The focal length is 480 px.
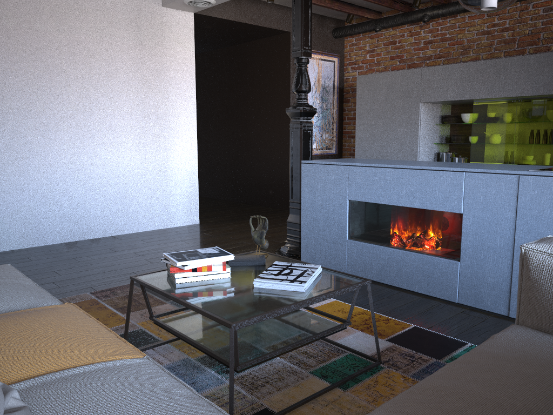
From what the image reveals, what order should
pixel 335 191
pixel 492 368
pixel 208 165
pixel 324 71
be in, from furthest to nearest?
pixel 208 165
pixel 324 71
pixel 335 191
pixel 492 368

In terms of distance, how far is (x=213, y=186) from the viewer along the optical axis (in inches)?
320

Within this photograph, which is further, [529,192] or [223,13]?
[223,13]

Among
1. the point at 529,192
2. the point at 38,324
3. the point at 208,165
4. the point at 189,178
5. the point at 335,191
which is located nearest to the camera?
the point at 38,324

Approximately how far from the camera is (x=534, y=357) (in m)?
1.40

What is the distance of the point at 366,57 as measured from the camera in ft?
22.5

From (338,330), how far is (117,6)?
4.21 metres

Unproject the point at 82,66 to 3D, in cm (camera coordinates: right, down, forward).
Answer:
(-189, -140, 466)

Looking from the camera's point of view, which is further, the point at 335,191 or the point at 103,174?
the point at 103,174

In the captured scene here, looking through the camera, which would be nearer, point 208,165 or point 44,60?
point 44,60

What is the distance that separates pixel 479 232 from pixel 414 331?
736mm

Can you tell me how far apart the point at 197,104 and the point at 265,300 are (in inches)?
271

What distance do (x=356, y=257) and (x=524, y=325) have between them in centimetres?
184

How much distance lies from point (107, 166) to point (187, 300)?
3502 mm

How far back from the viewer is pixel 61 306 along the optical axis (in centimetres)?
189

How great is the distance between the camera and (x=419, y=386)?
128 cm

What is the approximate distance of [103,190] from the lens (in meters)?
4.94

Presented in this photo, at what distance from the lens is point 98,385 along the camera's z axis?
1201 millimetres

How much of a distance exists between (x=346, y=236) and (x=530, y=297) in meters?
1.94

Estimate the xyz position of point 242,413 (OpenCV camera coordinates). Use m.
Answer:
(-0.13, 0.75, 1.78)

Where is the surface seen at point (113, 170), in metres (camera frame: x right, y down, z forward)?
(-1.70, -0.42, 4.99)

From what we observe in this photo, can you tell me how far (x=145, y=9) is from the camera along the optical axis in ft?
16.5

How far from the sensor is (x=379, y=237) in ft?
11.0
